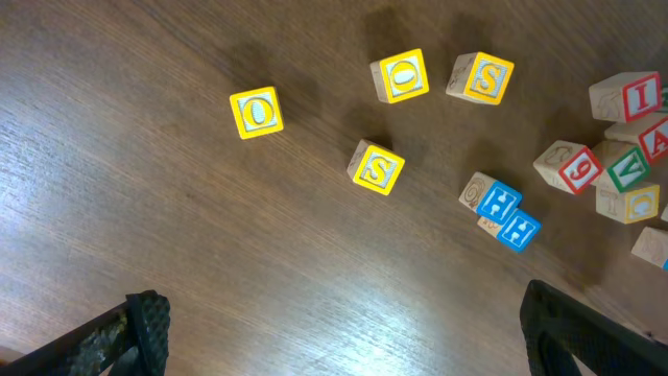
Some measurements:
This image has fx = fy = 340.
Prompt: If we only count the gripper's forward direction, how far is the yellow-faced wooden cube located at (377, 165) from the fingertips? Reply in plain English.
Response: The forward distance from the fingertips along the approach axis to the yellow-faced wooden cube located at (377, 165) is 0.161 metres.

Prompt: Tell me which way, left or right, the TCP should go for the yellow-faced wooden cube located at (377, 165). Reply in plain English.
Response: Compared with the jaws, the yellow-faced wooden cube located at (377, 165) is off to the right.

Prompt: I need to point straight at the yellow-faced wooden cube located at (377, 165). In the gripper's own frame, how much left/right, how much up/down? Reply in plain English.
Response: To line the gripper up with the yellow-faced wooden cube located at (377, 165) in its own frame, it should move 0.032 metres right and 0.022 metres down.

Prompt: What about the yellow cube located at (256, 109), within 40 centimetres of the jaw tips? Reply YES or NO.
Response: YES.

